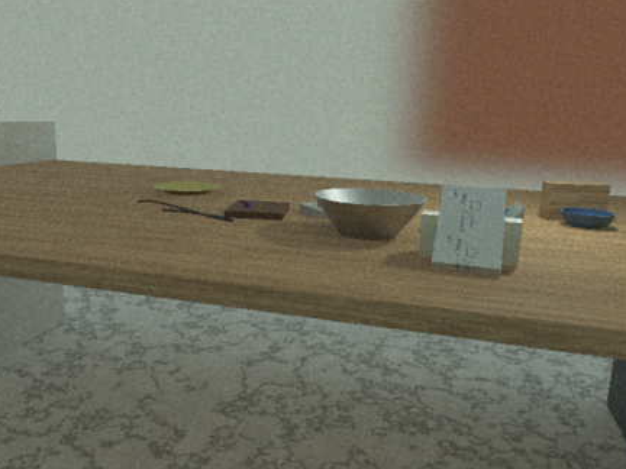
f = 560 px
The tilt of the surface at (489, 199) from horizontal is 43 deg.
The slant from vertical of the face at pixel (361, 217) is 35 deg.
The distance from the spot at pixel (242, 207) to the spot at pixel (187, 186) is 35 cm.
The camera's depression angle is 12 deg.
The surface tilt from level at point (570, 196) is 90 deg.
